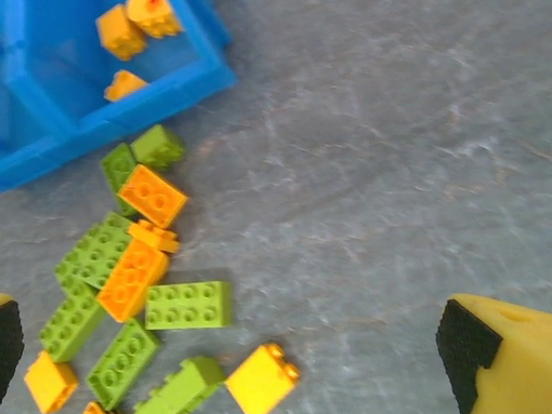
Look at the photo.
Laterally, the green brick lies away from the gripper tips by 1.1 inches left.
